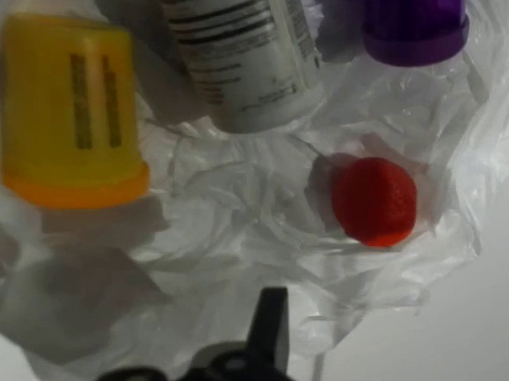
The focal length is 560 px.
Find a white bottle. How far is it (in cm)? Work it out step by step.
Location: (241, 45)
Opposite edges: (178, 50), (302, 11)
Apparent size = √((302 − 178)² + (50 − 11)²) = 130 px
Physical size ≈ 4.4 cm
Distance = focal length × physical size / apparent size = 560 × 4.4 / 130 = 19.0 cm
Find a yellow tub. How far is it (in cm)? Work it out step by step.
Location: (69, 101)
Opposite edges: (71, 16), (75, 209)
Apparent size = √((75 − 71)² + (209 − 16)²) = 193 px
Physical size ≈ 6.2 cm
Distance = focal length × physical size / apparent size = 560 × 6.2 / 193 = 18.0 cm
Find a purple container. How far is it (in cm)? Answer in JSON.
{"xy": [414, 6], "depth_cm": 22.5}
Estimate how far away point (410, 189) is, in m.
0.275
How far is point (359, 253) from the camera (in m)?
0.290
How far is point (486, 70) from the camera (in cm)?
27.6
